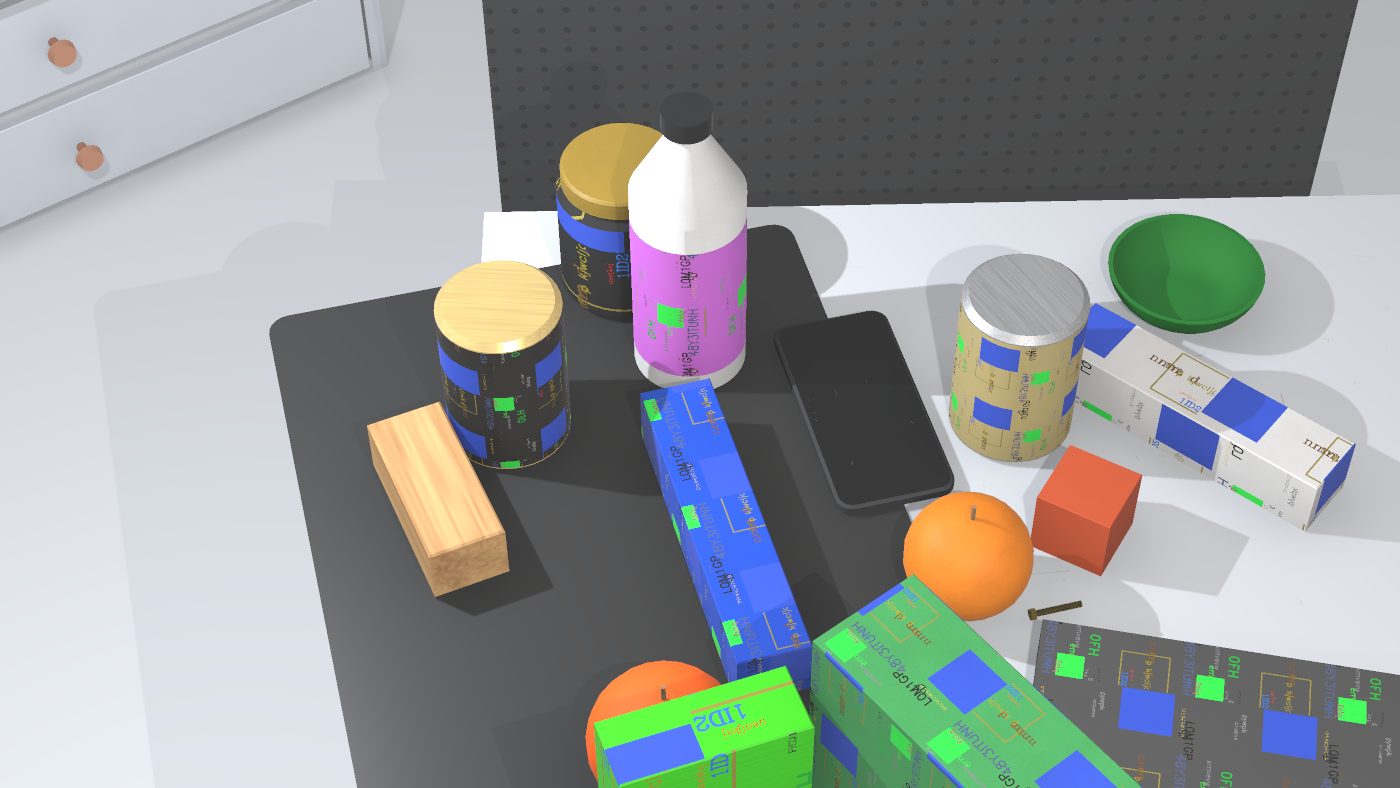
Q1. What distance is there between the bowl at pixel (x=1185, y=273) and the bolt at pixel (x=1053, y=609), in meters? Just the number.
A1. 0.29

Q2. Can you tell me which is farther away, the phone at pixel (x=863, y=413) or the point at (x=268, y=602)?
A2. point at (x=268, y=602)

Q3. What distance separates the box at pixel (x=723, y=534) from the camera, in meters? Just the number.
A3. 1.36

